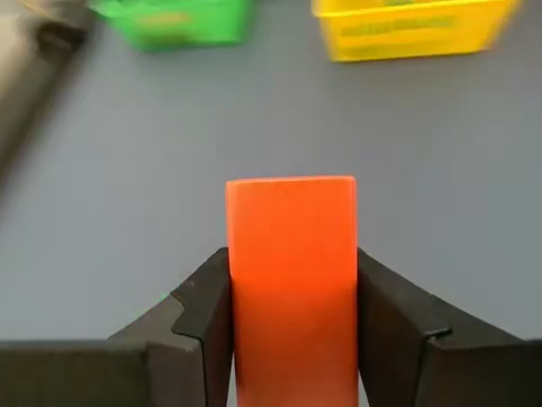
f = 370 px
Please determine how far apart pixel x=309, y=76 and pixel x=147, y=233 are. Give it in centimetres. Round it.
Looks like 20 cm.
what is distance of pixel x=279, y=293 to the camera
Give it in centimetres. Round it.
Its depth is about 8 cm.
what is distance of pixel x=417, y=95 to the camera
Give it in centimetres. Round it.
Maybe 30 cm.
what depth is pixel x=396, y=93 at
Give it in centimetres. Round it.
Somewhere near 31 cm.
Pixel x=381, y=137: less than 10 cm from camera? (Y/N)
N.
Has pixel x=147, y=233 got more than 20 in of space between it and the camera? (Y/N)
N.
